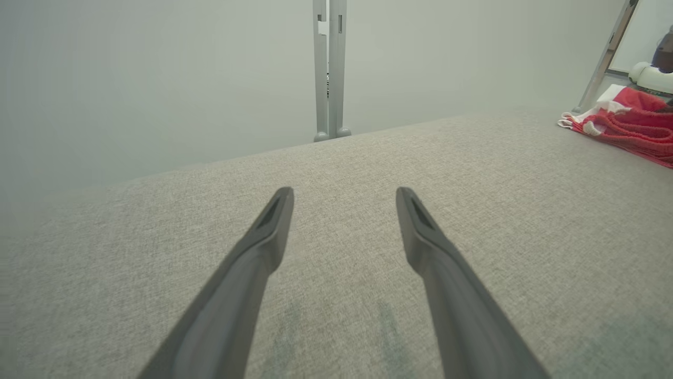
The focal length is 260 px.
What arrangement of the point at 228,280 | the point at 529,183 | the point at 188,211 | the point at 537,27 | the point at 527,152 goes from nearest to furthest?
1. the point at 228,280
2. the point at 188,211
3. the point at 529,183
4. the point at 527,152
5. the point at 537,27

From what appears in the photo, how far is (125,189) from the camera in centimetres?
24.6

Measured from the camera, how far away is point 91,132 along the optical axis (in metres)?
0.46

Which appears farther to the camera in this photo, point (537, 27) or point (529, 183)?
point (537, 27)

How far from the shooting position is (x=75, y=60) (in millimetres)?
408

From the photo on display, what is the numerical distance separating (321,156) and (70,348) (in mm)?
241

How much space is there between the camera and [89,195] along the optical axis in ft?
0.78

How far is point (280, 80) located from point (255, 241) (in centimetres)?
56.6

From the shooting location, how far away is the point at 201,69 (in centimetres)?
49.9

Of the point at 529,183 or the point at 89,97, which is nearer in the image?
the point at 529,183

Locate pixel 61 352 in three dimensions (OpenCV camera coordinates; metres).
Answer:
(-0.134, 0.084, 0.114)

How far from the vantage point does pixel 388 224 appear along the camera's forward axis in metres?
0.19

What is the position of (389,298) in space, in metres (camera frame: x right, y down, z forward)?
(0.030, 0.065, 0.143)

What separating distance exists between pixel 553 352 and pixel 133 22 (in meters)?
0.65

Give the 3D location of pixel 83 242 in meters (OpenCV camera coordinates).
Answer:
(-0.182, 0.045, 0.176)

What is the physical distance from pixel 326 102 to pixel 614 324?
622mm

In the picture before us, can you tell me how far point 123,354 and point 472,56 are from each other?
960 millimetres

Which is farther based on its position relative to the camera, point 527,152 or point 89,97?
point 89,97

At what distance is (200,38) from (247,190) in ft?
1.34

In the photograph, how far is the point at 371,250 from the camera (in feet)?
0.56

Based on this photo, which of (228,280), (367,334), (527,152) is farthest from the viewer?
(527,152)

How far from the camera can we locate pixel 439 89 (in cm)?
79.6

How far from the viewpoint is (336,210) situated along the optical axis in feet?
0.67
